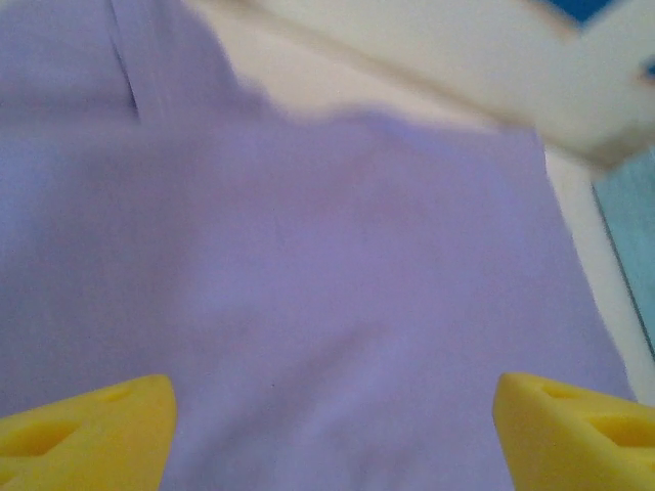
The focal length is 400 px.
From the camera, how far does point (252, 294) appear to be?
263 mm

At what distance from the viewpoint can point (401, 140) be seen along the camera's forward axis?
0.401 metres

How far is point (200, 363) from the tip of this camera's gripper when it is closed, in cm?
16.2

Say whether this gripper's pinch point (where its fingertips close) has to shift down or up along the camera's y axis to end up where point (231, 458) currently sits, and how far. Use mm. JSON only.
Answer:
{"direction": "down", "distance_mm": 84}

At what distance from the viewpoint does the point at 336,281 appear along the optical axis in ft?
0.987

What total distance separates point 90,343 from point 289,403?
11.8 centimetres

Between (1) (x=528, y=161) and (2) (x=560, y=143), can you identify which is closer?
(1) (x=528, y=161)

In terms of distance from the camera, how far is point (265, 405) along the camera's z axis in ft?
0.795

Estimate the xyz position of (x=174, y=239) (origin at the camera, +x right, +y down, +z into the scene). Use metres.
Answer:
(-0.096, -0.003, 0.250)

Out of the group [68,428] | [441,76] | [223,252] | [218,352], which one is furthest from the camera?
[441,76]

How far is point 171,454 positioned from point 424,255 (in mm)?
247

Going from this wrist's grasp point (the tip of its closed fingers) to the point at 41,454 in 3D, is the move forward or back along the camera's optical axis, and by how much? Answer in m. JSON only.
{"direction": "back", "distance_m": 0.030}

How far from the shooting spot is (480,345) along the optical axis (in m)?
0.356

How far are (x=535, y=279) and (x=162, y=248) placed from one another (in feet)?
1.252

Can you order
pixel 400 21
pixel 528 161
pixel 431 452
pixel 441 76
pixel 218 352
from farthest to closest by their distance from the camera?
1. pixel 528 161
2. pixel 441 76
3. pixel 400 21
4. pixel 431 452
5. pixel 218 352

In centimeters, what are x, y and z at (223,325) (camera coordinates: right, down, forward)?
(-6.4, 5.0, 24.7)

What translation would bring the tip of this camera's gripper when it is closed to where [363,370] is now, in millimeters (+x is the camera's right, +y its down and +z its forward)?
(24, 55, 193)

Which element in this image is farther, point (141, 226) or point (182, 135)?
point (182, 135)

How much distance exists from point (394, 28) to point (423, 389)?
33.5 cm

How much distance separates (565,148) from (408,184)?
38.9cm

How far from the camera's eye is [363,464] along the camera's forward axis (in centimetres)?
26.1

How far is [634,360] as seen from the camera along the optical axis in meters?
0.484

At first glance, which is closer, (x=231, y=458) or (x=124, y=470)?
(x=124, y=470)

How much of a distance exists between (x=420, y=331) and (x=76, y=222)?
0.253m

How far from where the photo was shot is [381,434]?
0.904 feet

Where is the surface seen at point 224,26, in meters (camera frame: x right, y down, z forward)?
(-0.087, -0.183, 0.334)

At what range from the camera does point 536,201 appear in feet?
1.634
